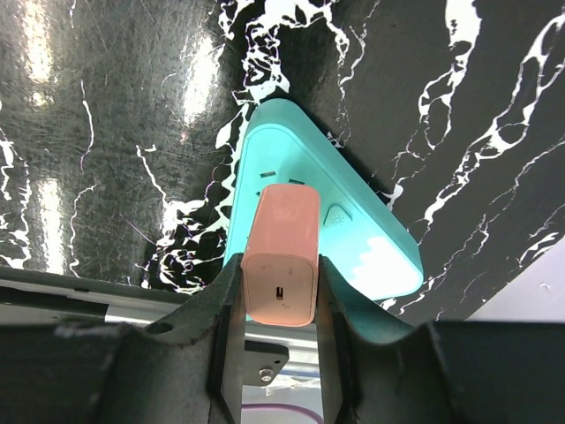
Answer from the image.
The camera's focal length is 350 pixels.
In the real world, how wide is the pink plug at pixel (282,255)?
approx. 25 mm
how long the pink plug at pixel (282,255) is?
approx. 58 mm
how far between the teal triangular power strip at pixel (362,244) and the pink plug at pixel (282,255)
approx. 81 mm
